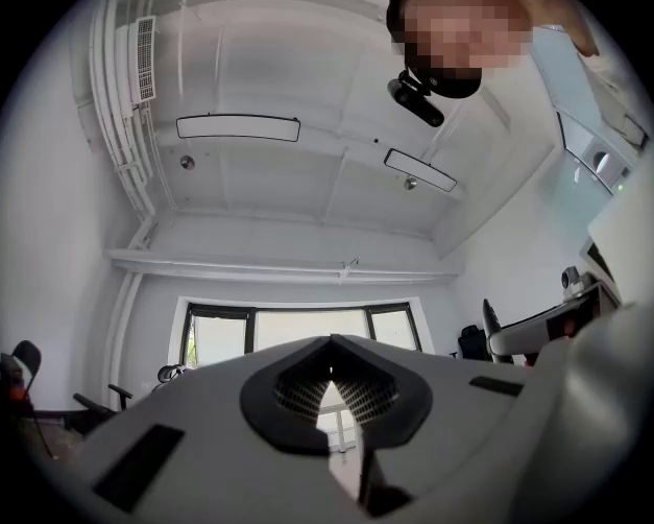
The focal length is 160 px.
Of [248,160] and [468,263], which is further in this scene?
[468,263]

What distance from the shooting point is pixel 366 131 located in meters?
1.621

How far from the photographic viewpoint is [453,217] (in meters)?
2.688

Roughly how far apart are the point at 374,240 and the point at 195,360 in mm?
3346

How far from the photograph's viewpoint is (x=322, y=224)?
2.553 m

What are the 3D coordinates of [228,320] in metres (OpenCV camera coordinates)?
(-1.306, 0.791, 1.836)

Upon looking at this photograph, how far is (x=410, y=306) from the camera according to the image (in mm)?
2546

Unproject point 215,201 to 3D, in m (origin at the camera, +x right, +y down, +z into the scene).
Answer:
(-1.763, -0.945, 2.090)

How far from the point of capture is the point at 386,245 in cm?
270.6

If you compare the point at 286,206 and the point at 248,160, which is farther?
the point at 286,206

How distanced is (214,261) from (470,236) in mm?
3949

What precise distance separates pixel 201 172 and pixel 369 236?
284.0cm

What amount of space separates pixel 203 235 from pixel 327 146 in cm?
205.1

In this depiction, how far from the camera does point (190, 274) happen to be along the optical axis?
1.416m

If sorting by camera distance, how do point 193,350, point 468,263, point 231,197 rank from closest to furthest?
point 193,350
point 231,197
point 468,263

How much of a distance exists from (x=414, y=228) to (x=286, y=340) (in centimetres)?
322.3

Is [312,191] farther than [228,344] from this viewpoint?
Yes

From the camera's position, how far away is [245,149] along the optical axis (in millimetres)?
1607

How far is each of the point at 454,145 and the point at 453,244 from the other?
1889mm

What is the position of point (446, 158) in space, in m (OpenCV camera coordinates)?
(1.918, -1.658, 1.870)

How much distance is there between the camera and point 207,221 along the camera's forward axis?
201.3cm

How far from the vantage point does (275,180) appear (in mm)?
2016

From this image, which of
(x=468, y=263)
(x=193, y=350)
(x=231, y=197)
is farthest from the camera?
(x=468, y=263)
